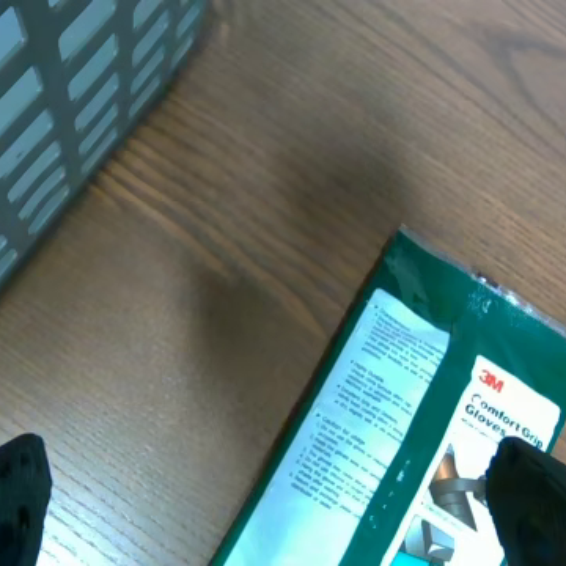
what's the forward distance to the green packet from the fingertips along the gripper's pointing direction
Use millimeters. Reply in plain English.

Still 162 millimetres.

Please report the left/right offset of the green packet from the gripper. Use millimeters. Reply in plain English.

102 millimetres right or so.

